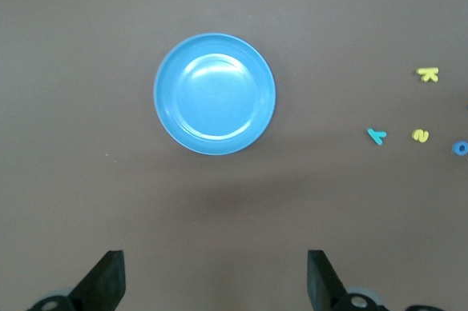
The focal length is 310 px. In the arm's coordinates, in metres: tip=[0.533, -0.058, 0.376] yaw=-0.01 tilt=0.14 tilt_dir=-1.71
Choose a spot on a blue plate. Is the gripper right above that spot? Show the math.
Blue plate: at (215, 85)
Where the gripper would land: (234, 127)
Offset right in the picture ≈ -0.031 m
Offset up in the picture ≈ 0.073 m
Picture right, in the arm's axes = (cos(yaw), sin(yaw)) = (cos(-0.01), sin(-0.01)) = (1.000, -0.010)
Picture up, in the arm's axes = (-sin(yaw), cos(yaw)) = (0.010, 1.000)
Move = offset right * picture right + offset up * picture up = -0.031 * (1.000, -0.010) + 0.073 * (0.010, 1.000) = (-0.030, 0.073) m
Goal = tip + move = (0.533, -0.058) + (-0.030, 0.073) = (0.503, 0.015) m
Length of the move = sqrt((-0.030)^2 + 0.073^2) = 0.079 m
Lined up (within 0.02 m)? 0.079 >= 0.02, so no
